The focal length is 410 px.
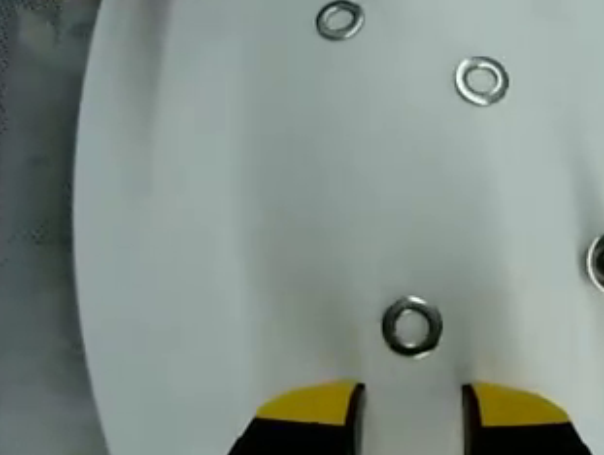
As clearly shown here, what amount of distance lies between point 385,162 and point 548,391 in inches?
3.77

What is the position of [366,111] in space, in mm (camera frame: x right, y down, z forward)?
(22, -41, 140)

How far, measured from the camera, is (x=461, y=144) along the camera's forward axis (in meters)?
0.13

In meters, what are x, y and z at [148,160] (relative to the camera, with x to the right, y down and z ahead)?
(-0.067, -0.027, 0.167)

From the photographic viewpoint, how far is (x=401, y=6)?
142 mm

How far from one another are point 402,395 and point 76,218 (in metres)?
0.16

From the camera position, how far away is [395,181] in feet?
0.44

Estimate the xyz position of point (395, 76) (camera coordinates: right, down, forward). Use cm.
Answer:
(3.2, -5.4, 13.8)

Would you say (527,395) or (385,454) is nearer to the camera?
(527,395)

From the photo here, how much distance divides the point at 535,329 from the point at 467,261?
0.106ft

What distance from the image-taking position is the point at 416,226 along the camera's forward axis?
0.13m

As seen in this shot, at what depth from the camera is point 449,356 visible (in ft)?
0.40

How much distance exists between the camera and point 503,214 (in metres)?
0.12

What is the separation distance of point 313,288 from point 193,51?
0.380ft

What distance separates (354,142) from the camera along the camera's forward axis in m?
0.14

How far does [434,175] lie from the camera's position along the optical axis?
0.13 m

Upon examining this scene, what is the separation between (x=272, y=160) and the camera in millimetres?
149

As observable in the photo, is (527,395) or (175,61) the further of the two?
(175,61)

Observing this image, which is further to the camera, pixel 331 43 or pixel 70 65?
pixel 70 65

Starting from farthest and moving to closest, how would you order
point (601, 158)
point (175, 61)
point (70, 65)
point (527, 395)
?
point (70, 65)
point (175, 61)
point (601, 158)
point (527, 395)

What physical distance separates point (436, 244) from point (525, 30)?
0.09 m

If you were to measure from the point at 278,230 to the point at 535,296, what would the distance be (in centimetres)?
8.9

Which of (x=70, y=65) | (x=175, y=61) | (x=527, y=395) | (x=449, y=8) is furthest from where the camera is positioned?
(x=70, y=65)
